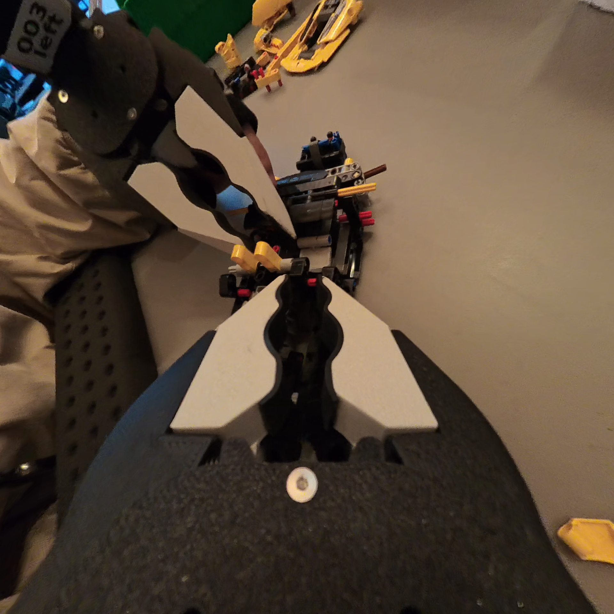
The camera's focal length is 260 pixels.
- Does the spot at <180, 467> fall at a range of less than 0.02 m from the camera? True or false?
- false
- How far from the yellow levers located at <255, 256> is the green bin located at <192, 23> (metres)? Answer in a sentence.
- The distance from the green bin located at <192, 23> to the yellow levers located at <255, 256> is 0.498 m.
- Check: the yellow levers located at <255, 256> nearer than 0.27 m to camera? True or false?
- true
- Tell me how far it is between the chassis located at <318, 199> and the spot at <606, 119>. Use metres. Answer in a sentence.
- The chassis located at <318, 199> and the spot at <606, 119> are 0.181 m apart.
